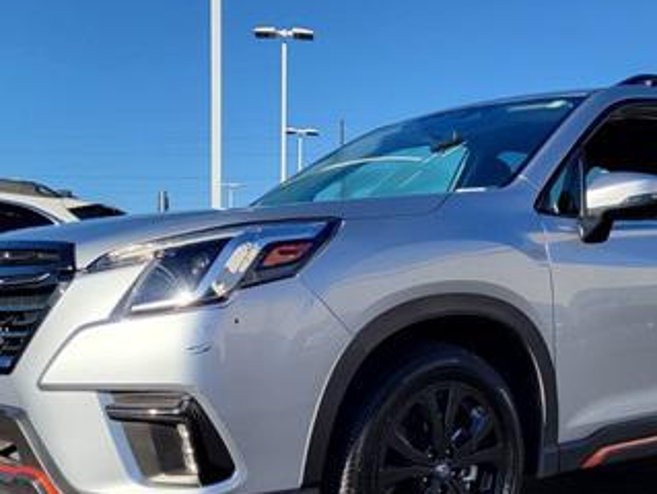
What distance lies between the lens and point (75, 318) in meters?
3.08

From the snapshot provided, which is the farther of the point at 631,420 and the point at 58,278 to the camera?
the point at 631,420

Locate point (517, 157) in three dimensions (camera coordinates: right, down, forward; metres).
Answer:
(0.75, -0.35, 3.95)

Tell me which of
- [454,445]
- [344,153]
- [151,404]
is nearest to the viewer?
[151,404]

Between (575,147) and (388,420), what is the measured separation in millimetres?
1446

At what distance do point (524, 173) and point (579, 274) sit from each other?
17.3 inches

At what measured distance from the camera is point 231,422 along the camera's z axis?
2949 mm

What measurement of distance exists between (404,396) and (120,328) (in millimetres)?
947

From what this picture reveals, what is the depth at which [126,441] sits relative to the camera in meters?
2.97

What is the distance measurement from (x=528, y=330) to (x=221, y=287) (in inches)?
47.6

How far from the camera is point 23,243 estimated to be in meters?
3.42

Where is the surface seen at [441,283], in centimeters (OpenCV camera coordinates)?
(38, 12, 338)

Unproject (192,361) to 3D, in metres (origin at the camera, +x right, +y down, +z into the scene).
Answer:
(-0.39, 0.33, 2.91)

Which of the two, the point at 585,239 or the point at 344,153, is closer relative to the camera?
the point at 585,239

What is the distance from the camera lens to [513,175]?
3.82 m

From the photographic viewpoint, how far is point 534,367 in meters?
3.65

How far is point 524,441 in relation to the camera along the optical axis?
369 cm

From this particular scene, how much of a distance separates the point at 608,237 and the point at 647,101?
87 cm

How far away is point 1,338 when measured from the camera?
3.33m

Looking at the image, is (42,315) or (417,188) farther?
(417,188)

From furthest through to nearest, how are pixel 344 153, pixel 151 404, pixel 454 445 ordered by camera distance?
pixel 344 153, pixel 454 445, pixel 151 404

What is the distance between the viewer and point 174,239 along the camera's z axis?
311cm

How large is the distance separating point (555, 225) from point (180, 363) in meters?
1.60
